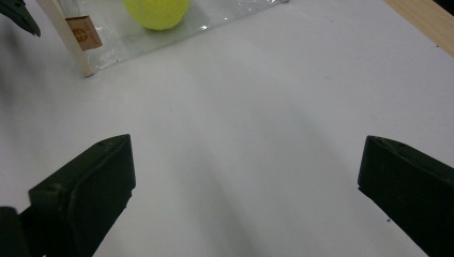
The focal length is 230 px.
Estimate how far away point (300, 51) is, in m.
0.252
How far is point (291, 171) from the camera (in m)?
0.196
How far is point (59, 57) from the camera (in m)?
0.236
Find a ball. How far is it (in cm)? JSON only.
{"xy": [156, 12], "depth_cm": 21.3}
